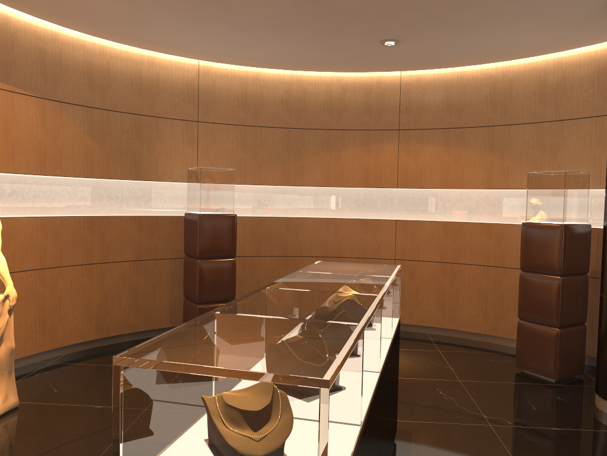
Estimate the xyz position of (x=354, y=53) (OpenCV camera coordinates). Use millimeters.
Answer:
(565, -1940, 5861)

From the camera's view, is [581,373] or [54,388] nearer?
[54,388]

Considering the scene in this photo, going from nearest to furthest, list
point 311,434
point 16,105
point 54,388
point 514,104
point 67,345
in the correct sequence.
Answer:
point 311,434 < point 54,388 < point 16,105 < point 67,345 < point 514,104

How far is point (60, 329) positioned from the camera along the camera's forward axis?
5.39 metres

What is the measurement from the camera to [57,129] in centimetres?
527

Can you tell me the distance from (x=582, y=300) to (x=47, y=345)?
527cm

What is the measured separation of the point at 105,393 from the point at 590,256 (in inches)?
193

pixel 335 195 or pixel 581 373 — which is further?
pixel 335 195

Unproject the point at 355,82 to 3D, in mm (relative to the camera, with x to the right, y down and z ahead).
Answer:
(679, -1875, 6800)

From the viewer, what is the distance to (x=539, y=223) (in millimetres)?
5075

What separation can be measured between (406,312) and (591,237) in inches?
92.4

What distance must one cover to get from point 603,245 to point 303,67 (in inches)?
154

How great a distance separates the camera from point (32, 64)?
5.01 meters

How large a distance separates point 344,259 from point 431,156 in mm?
1730

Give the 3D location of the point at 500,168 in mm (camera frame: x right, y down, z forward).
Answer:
(2321, -695, 6191)

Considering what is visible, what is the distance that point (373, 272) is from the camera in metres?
3.25

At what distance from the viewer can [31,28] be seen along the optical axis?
4.97 metres

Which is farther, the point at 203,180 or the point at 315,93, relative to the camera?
the point at 315,93

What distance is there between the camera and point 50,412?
4.02 metres

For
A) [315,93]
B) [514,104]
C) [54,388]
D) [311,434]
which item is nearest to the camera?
[311,434]

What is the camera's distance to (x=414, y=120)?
6.67 metres

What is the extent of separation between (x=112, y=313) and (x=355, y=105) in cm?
389

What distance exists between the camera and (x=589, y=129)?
5.49 meters
